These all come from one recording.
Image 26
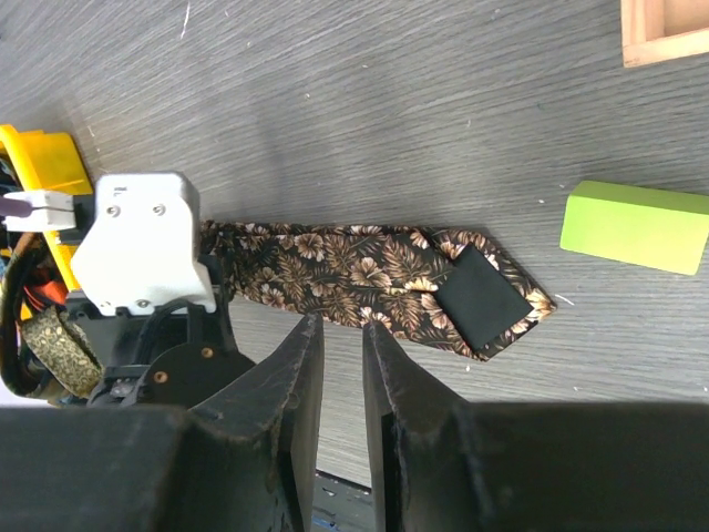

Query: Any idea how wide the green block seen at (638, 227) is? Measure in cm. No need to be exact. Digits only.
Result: 3
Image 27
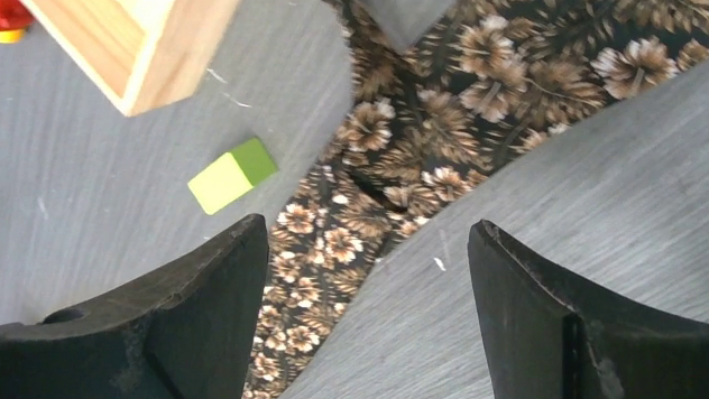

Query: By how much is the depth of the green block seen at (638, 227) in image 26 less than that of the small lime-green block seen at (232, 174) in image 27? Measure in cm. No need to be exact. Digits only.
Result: 10
